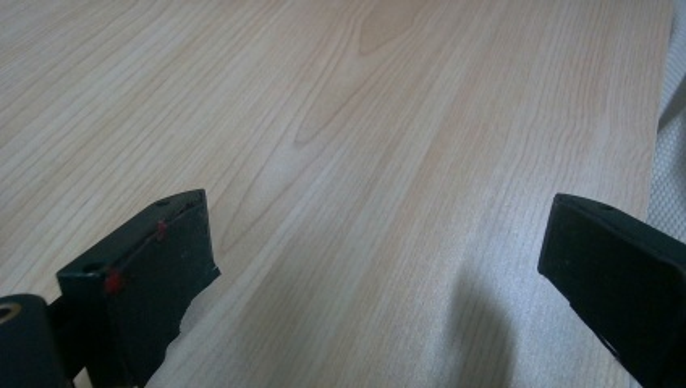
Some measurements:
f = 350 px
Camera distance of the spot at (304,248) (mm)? 117mm
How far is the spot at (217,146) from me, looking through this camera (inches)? 5.5in
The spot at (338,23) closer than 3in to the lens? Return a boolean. false
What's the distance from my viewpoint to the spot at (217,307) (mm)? 108mm
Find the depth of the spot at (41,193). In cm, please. 13.0cm
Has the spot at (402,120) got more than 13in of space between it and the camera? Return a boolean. false
